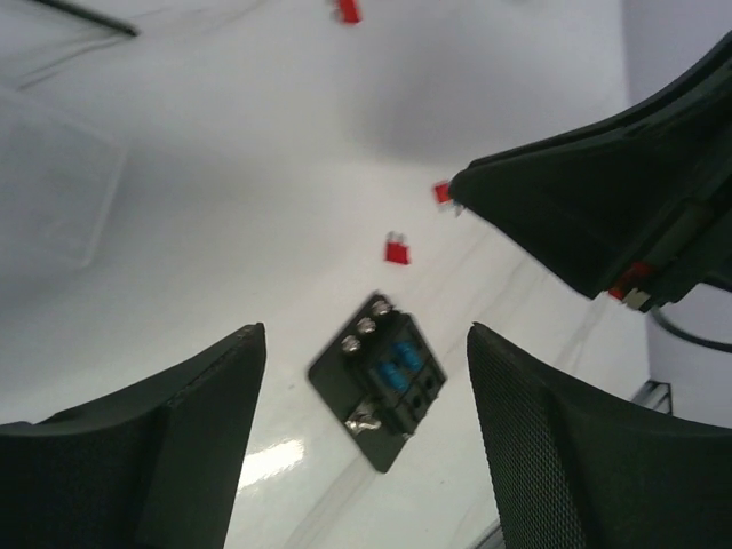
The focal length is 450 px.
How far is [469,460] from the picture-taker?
0.332 meters

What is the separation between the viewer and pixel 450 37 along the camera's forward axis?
0.333 m

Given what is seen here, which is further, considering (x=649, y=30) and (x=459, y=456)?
(x=649, y=30)

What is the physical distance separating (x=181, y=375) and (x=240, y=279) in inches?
4.56

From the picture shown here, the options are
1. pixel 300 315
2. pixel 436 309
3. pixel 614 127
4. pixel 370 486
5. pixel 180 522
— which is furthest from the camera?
pixel 436 309

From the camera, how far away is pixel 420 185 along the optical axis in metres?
0.304

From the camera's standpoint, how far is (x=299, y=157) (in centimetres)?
23.8

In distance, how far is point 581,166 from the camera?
0.585 ft

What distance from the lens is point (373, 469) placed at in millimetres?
266

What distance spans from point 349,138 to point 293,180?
0.163 feet

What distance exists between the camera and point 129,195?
7.12 inches

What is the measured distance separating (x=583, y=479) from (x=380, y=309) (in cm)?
19.1

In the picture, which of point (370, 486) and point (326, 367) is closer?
point (326, 367)

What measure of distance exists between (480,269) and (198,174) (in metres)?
0.226

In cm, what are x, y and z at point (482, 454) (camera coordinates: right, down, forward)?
(8.9, 13.7, 34.3)

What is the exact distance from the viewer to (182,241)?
0.195 m

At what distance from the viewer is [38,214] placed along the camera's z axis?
0.524 feet

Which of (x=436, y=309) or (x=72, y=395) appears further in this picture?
(x=436, y=309)

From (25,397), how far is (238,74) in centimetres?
16.3

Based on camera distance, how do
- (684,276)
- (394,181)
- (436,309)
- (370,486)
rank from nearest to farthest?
1. (684,276)
2. (370,486)
3. (394,181)
4. (436,309)

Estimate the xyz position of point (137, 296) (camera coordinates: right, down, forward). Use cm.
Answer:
(-9.3, 0.8, 18.2)

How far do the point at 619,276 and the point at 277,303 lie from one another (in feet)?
0.507

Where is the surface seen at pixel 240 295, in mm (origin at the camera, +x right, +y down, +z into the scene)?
(-60, 9, 212)
